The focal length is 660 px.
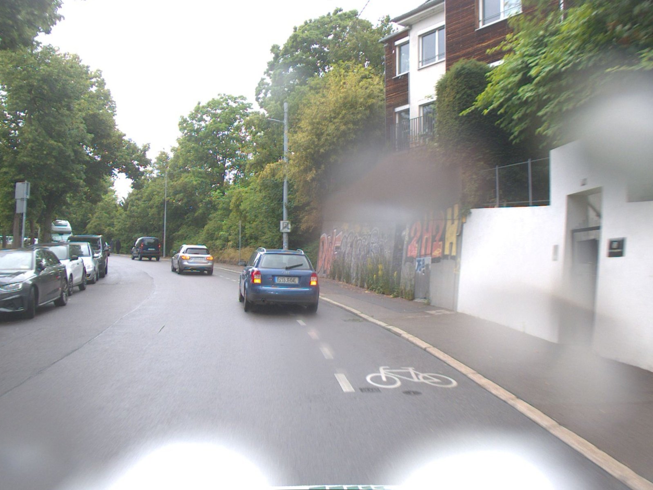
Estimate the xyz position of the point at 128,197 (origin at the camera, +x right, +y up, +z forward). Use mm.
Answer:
(-23230, 5366, 77420)

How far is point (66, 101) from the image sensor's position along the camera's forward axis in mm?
26385

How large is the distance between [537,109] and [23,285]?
10.6 meters

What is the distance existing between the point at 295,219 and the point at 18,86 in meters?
15.5

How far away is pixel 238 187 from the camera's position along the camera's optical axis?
179 feet

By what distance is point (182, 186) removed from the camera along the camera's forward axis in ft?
202

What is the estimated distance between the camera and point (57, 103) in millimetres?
27561

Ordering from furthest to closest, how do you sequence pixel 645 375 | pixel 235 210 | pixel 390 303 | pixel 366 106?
1. pixel 235 210
2. pixel 366 106
3. pixel 390 303
4. pixel 645 375

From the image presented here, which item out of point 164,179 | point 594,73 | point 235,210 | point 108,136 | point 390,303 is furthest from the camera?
point 164,179

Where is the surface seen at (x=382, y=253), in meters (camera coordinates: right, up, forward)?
(1.76, -0.25, 20.75)

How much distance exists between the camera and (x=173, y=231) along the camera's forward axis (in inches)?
2833

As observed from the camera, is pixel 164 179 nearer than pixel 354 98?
No

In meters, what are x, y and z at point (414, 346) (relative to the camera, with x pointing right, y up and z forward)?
(1.36, -1.50, 10.22)

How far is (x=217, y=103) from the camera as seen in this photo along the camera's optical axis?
61473mm

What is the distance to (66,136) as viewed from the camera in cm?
2701

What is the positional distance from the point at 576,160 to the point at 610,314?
8.22ft

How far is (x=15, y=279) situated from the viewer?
525 inches

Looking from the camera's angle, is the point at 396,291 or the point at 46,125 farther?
the point at 46,125

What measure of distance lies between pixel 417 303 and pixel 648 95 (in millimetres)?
8419

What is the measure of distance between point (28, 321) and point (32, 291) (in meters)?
0.58

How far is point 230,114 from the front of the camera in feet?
192

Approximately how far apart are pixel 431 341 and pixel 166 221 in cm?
5637

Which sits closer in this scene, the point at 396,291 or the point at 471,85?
the point at 471,85
